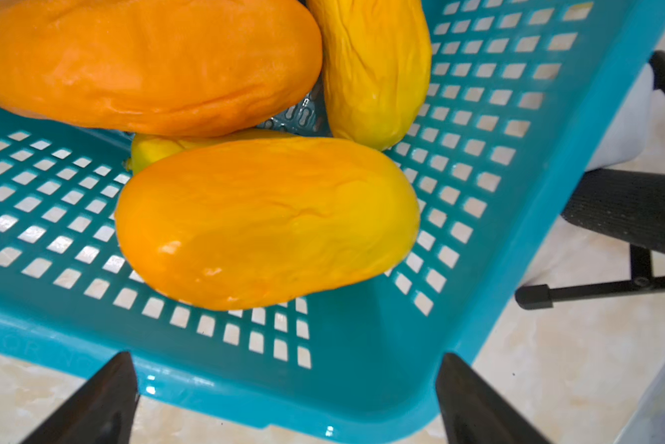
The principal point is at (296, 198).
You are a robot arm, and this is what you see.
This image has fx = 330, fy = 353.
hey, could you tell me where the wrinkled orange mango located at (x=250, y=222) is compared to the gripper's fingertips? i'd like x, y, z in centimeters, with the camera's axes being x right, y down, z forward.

(-1.3, -4.0, 1.0)

